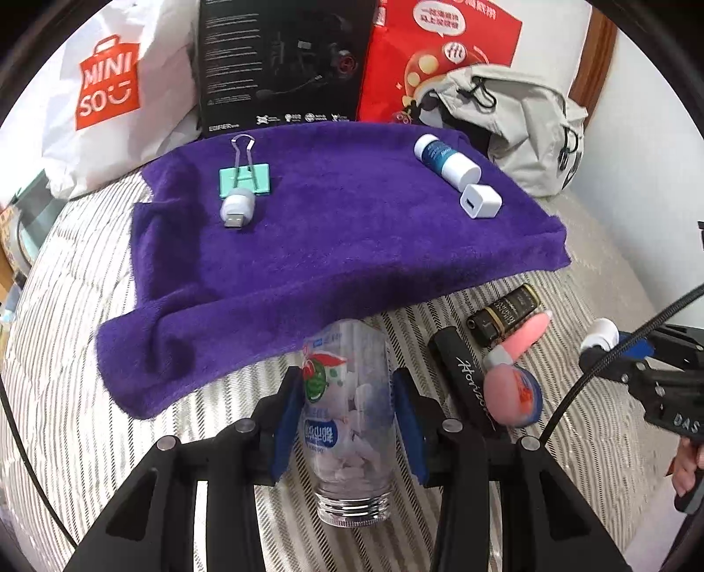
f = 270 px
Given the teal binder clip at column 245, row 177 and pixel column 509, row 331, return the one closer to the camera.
Pixel column 509, row 331.
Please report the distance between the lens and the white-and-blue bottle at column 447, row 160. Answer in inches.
9 inches.
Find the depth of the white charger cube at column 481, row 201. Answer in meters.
0.21 meters.
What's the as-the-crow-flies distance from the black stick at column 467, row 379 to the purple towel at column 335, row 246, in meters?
0.12 meters.
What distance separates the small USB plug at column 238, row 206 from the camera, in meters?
0.16 meters.
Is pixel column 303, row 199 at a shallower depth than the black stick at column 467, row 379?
No.
